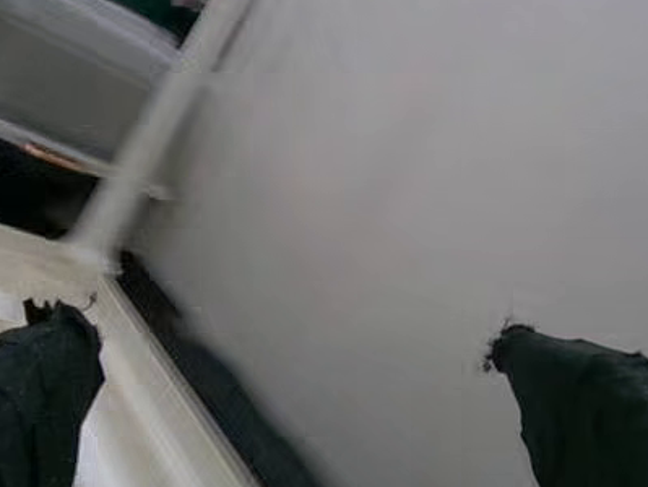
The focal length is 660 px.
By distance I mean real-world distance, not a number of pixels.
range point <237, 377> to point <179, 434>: 189 mm
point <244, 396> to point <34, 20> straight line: 388 mm
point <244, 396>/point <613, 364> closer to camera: point <613, 364>
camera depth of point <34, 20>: 586 mm
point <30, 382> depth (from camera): 75 mm
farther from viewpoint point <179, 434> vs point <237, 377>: point <237, 377>
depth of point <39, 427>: 76 mm
